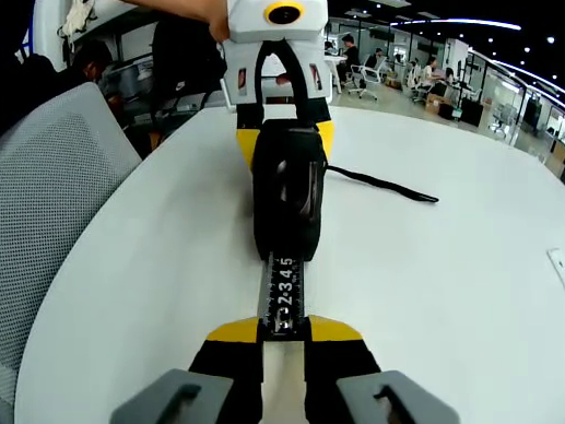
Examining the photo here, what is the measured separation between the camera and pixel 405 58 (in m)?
4.20

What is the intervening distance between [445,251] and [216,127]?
38.7cm

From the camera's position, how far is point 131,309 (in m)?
0.13

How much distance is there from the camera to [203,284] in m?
0.15

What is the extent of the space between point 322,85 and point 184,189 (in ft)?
0.58

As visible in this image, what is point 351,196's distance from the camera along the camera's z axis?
0.23 metres

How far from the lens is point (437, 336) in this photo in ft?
0.37

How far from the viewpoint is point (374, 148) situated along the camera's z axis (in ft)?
1.04

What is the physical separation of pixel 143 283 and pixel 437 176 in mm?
356

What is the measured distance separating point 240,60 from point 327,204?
0.501 ft

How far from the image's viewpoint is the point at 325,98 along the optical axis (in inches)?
7.19

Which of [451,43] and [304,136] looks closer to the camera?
[304,136]

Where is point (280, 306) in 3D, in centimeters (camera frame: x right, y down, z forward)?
(-0.1, 5.4, 12.5)

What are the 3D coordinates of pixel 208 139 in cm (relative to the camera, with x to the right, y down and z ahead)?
(-11.8, -11.5, 34.2)

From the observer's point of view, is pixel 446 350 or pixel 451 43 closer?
pixel 446 350

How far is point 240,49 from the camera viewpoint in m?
0.15

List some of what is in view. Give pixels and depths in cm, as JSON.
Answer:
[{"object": "case", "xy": [289, 187], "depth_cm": 13.6}]

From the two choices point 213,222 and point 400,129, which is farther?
point 400,129
